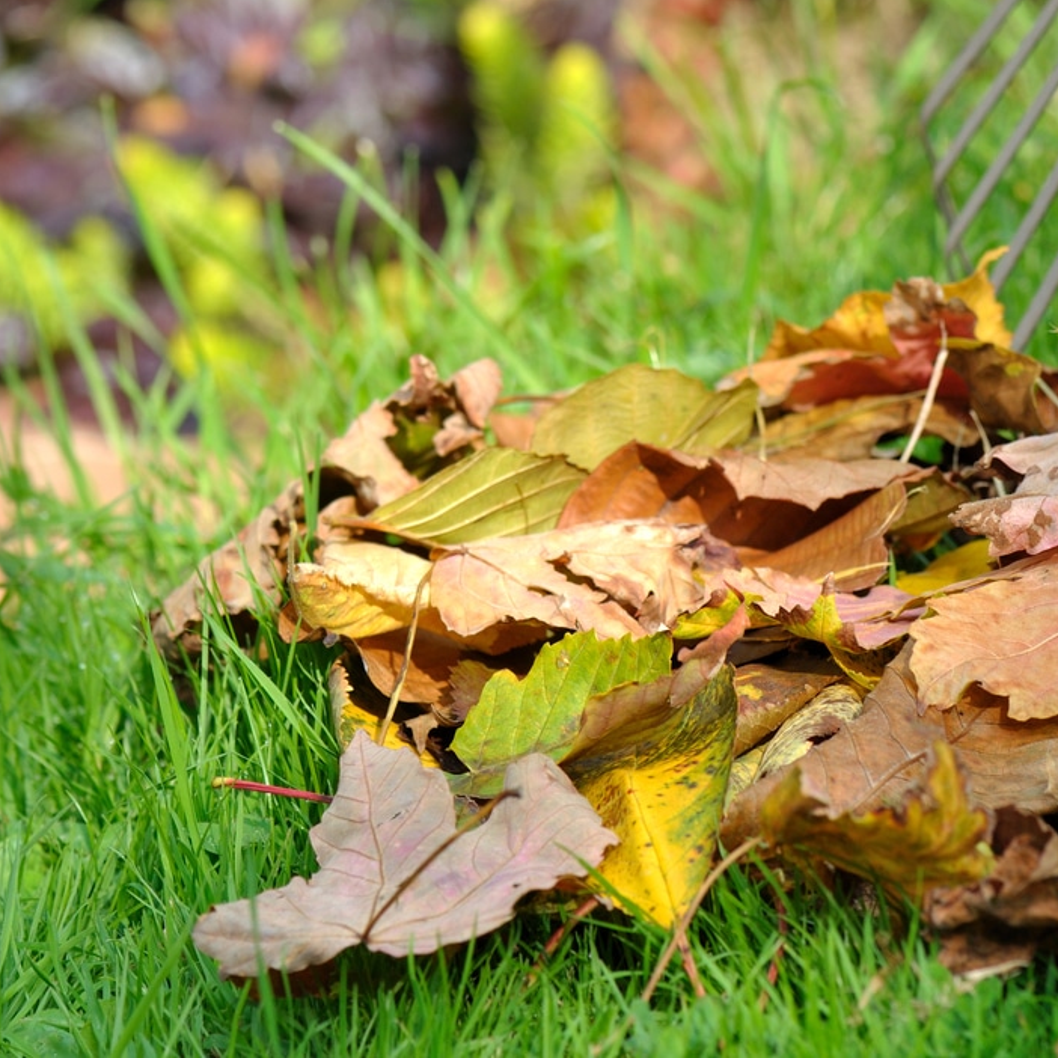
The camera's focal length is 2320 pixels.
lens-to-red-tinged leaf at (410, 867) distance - 0.522 meters
